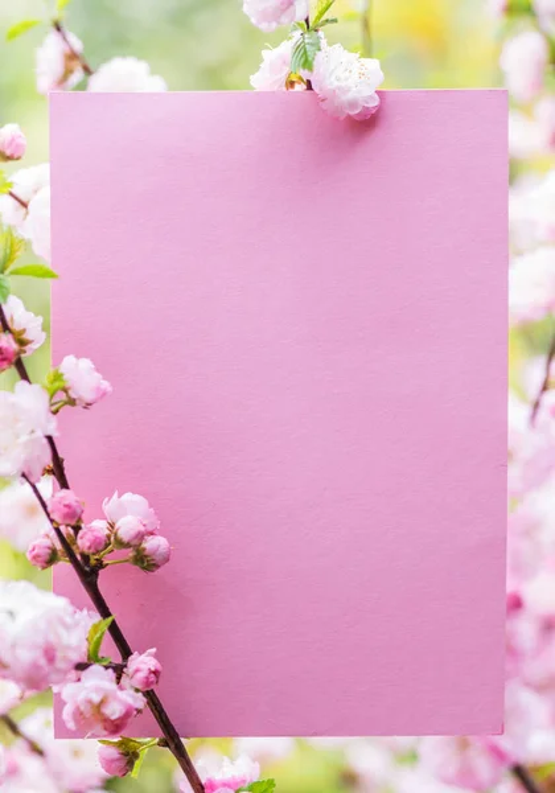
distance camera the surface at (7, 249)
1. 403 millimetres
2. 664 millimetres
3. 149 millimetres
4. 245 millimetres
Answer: 1. 403 millimetres
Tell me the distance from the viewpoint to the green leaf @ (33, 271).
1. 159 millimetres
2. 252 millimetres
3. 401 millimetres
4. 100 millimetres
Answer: 3. 401 millimetres
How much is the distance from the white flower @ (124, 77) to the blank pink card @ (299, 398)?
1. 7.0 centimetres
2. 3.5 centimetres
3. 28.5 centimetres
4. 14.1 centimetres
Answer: 4. 14.1 centimetres
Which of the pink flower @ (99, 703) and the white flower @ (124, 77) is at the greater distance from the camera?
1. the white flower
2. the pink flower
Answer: 1. the white flower
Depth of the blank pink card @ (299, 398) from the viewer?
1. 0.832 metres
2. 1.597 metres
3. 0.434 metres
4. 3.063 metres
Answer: 3. 0.434 metres
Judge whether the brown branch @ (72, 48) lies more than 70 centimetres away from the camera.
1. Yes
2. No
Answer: 2. No
